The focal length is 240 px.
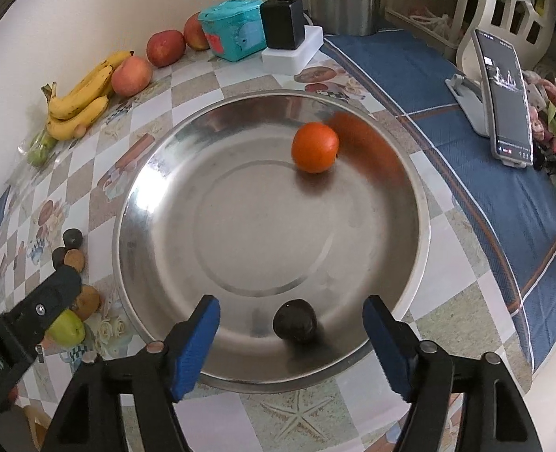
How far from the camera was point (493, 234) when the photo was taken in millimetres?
149

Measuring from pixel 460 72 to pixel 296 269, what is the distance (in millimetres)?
397

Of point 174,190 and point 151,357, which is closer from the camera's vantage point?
point 151,357

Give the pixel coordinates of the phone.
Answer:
(506, 98)

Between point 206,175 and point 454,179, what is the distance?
8.94 inches

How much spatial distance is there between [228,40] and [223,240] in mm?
275

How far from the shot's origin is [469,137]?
19.1 cm

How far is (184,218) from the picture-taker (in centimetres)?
19.5

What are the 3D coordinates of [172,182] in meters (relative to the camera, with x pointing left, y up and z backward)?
(0.097, 0.041, -0.205)

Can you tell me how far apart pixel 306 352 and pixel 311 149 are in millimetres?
140

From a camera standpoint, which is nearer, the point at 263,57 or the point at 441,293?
the point at 441,293

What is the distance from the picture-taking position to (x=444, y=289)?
0.14 m

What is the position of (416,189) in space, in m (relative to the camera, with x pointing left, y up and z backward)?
(-0.091, 0.025, -0.141)

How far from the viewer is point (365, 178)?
0.591 feet

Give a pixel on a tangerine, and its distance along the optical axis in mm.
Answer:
[315,147], 171 mm

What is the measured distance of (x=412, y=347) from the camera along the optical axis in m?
0.07

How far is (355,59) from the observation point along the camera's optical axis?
0.855ft

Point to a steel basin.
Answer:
[140,186]

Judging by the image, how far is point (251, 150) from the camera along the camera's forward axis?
0.21 meters

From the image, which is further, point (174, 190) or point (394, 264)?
point (174, 190)

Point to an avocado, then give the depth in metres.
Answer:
[294,321], 0.134 metres
